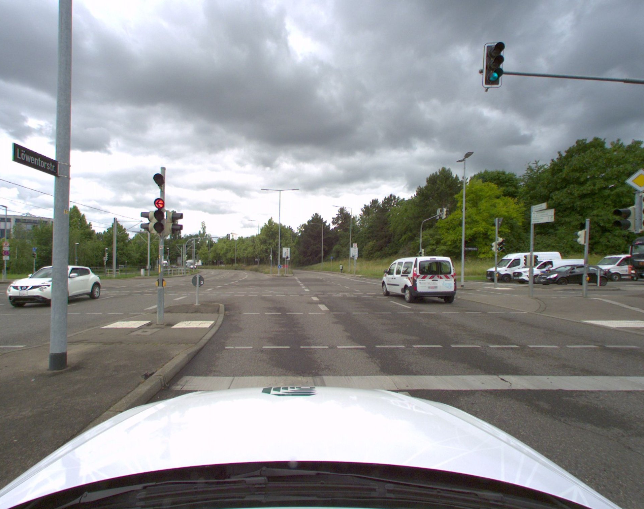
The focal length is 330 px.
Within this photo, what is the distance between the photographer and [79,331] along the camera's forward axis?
272 inches

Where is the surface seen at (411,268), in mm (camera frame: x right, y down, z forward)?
(3610, 588, 14206)

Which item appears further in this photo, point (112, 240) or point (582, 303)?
point (112, 240)

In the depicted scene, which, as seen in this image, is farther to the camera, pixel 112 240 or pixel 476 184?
pixel 112 240

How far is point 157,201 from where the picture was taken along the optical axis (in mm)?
7461

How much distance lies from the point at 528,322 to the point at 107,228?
7563 cm

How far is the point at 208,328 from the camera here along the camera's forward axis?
24.0 ft

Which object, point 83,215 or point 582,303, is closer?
point 582,303

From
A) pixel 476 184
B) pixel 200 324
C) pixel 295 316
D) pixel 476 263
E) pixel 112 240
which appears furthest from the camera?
pixel 112 240

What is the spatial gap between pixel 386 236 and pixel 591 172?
35453 mm

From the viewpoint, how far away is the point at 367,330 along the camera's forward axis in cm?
763

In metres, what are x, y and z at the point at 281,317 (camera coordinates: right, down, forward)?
(-1.21, 1.80, 9.21)

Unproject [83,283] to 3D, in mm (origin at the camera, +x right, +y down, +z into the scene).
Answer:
(-10386, 1225, 13009)

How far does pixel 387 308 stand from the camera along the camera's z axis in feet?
37.5

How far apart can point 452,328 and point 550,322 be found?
286 cm

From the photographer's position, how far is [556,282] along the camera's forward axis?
79.7 feet

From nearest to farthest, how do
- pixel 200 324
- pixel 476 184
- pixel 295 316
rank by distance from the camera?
pixel 200 324 < pixel 295 316 < pixel 476 184

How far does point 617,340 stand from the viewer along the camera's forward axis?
7054 millimetres

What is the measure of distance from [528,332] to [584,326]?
1.85 m

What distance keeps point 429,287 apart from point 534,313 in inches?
121

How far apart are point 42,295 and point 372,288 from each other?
16883mm

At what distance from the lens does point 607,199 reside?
1866 inches

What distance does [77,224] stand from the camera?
56.2m
